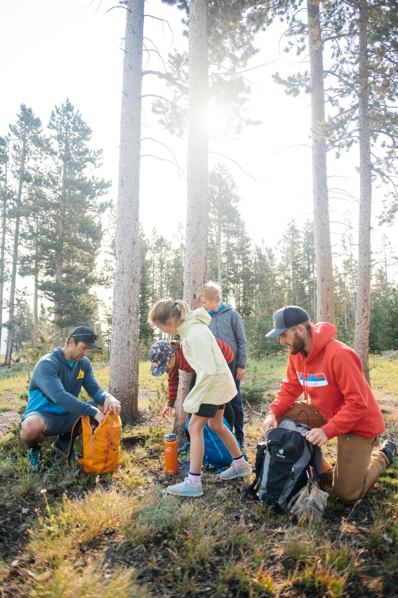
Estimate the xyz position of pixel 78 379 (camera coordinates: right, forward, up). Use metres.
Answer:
(-1.53, 4.11, -1.02)

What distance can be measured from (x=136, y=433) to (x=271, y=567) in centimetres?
306

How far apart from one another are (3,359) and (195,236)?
45.6 m

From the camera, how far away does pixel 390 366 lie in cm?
1352

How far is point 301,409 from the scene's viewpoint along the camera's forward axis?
3516mm

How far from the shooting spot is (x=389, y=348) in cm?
1975

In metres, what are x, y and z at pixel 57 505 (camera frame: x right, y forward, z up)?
(-1.23, 2.82, -1.80)

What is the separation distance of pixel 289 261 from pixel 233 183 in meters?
17.8

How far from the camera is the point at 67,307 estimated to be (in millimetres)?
20297

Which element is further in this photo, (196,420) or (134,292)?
(134,292)

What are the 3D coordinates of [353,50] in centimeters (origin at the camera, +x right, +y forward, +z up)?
(402, 845, 646)

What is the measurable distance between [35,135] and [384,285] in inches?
1758

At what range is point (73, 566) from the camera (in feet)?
6.55

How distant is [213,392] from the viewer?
3068 millimetres

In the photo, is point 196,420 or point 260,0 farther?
point 260,0

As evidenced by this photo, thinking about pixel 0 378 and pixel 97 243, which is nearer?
pixel 0 378

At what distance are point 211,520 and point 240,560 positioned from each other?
1.49 ft

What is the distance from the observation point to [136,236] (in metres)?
5.50

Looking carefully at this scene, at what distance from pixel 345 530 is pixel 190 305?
2992 mm

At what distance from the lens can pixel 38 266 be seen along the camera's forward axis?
21297 millimetres

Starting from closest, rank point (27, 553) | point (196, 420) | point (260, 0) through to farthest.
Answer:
point (27, 553)
point (196, 420)
point (260, 0)

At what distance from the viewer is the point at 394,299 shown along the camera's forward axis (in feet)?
64.1

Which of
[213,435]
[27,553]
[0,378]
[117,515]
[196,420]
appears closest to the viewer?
[27,553]
